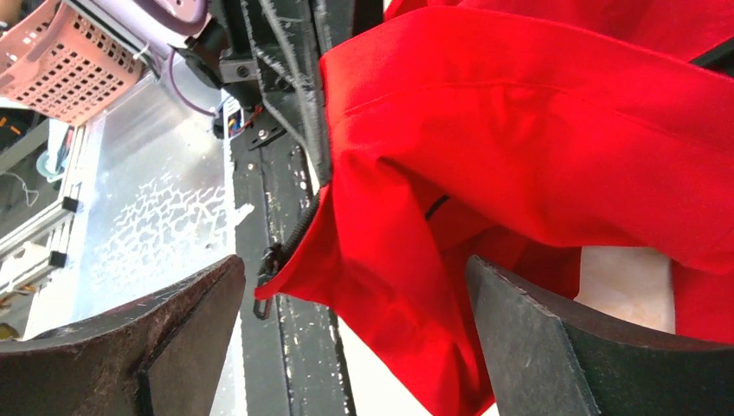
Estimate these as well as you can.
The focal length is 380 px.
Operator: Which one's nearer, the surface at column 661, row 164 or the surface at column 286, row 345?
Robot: the surface at column 661, row 164
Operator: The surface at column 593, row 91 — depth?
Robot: 0.116 m
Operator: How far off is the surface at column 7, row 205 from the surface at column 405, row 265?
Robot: 4.149 m
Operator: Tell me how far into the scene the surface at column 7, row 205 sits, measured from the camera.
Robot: 3.032 m
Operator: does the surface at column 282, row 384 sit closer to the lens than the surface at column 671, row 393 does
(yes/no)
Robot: no
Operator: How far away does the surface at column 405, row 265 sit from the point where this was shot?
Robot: 0.128 m
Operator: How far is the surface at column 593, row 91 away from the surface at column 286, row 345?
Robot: 0.364 m
